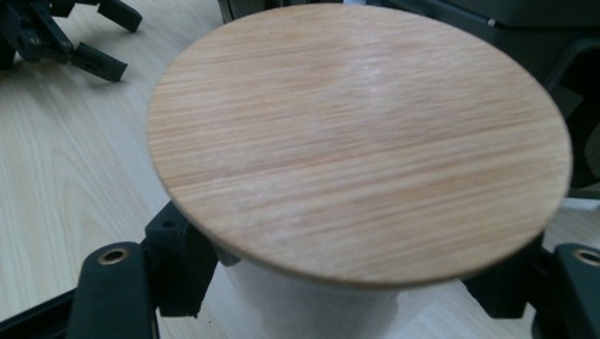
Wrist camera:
[INFO] point column 501, row 298 observed depth: 6.9 cm
[INFO] point column 183, row 44 distance from viewpoint: 34.0 cm
[INFO] point column 524, row 274 distance to camera: 6.8 cm
[INFO] point column 183, row 44 → point column 150, row 195 length: 20.0 cm
[INFO] farther from camera (point column 150, row 195 vs point column 136, row 294): point column 150, row 195
[INFO] farther one between point column 45, row 146 and point column 210, row 20: point column 210, row 20
